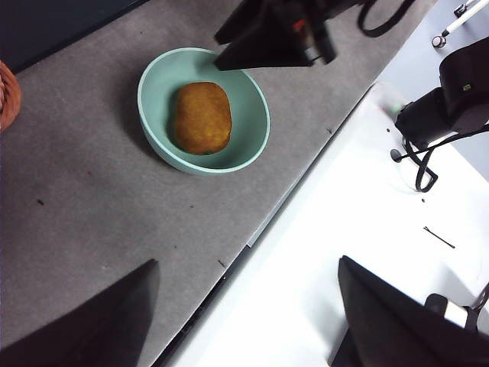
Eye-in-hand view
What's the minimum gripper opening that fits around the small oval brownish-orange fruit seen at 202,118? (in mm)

53

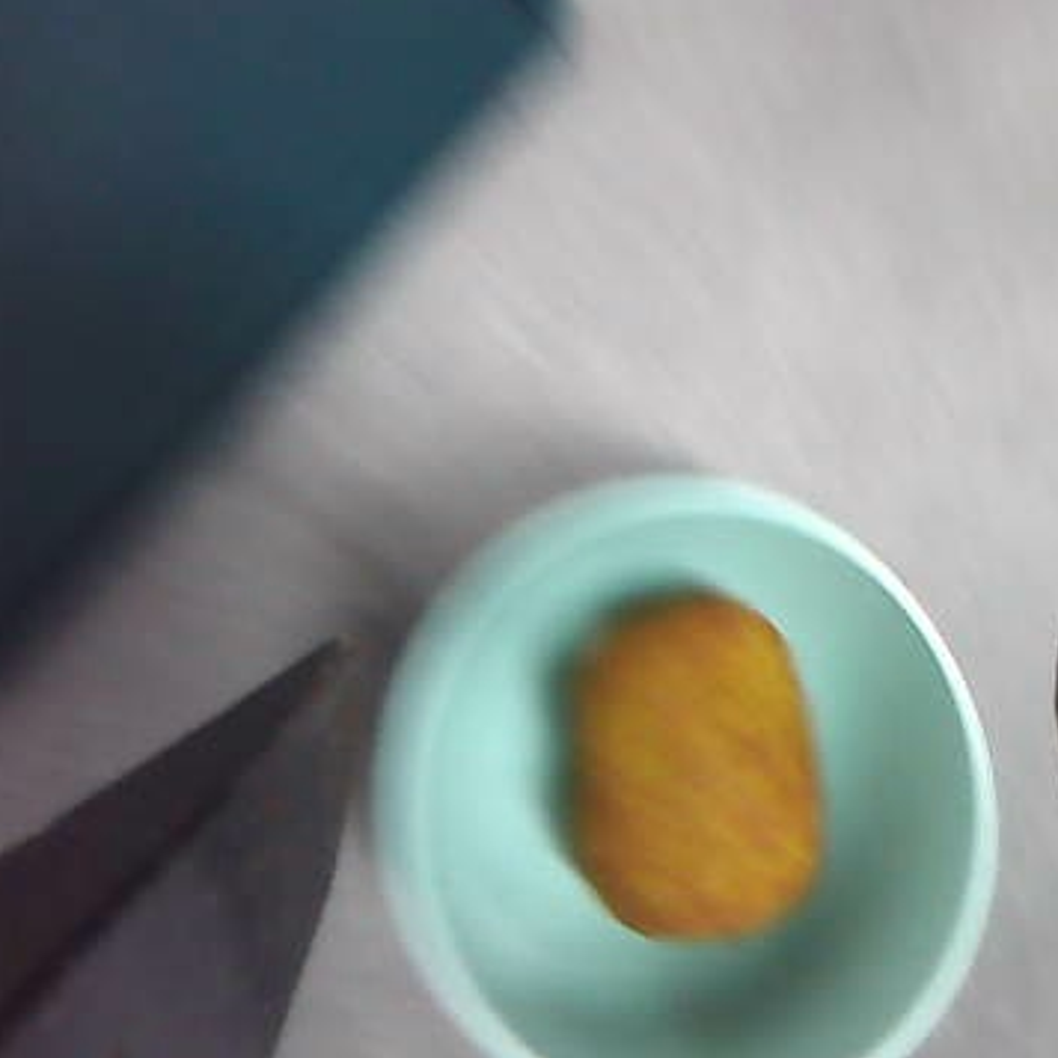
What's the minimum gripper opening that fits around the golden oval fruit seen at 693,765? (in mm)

54

